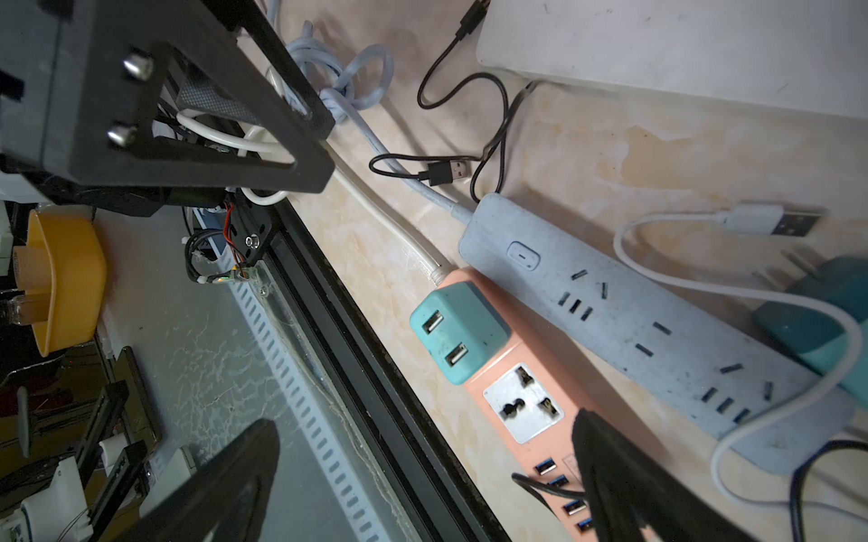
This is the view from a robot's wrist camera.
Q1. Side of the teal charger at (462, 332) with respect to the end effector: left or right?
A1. right

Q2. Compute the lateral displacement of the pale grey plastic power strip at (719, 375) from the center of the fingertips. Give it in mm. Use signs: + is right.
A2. +132

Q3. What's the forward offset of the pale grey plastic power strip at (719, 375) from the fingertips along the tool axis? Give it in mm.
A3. 40

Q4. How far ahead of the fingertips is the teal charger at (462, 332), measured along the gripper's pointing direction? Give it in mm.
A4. 53

